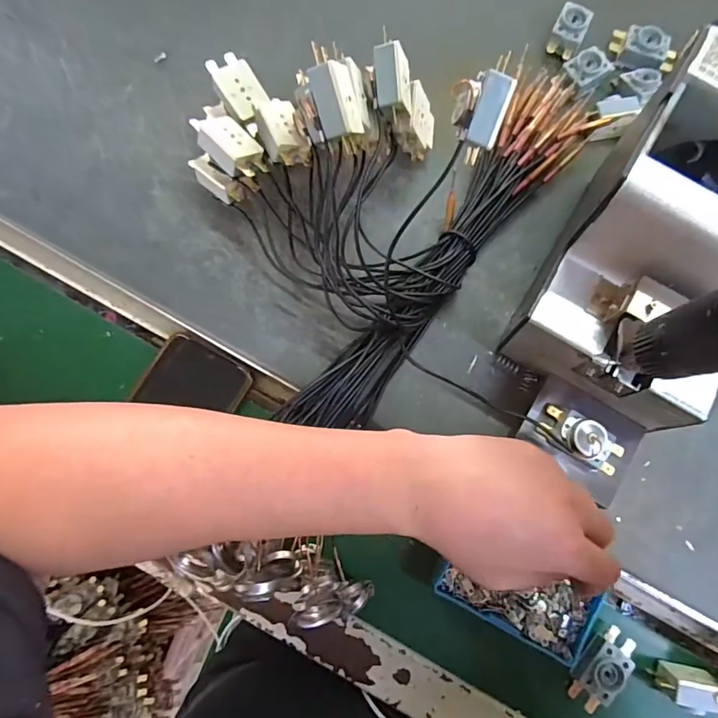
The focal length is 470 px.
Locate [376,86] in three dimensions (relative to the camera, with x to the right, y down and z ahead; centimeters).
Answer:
(1.3, -17.8, 31.4)

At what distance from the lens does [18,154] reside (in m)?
0.418

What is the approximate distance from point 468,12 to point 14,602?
1.874 feet

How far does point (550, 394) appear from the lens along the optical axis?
1.067ft

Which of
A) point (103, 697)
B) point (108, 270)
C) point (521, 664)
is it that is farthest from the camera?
point (103, 697)

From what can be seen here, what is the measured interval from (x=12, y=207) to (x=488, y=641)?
0.522 metres

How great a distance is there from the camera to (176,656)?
2.470 ft

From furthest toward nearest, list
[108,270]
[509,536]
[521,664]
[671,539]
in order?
[108,270]
[521,664]
[671,539]
[509,536]

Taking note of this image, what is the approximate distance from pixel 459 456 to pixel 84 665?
0.547 m

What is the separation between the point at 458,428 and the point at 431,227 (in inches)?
6.54

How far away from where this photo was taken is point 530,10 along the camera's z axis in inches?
18.24

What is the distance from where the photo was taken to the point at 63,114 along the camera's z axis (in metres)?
0.423

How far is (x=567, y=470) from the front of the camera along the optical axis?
1.037ft

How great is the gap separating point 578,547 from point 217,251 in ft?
1.090

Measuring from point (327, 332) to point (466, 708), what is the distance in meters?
0.299

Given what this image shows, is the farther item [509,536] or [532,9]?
[532,9]

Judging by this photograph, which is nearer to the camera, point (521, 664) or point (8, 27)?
point (521, 664)

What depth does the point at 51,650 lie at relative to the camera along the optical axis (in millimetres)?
586

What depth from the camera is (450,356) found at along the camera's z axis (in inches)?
14.22

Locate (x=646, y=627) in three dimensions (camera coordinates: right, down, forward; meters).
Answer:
(0.230, 0.215, 0.344)

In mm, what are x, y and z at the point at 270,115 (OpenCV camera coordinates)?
(-61, -173, 348)

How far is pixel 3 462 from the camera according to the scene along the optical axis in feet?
0.651

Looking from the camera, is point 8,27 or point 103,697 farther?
point 103,697
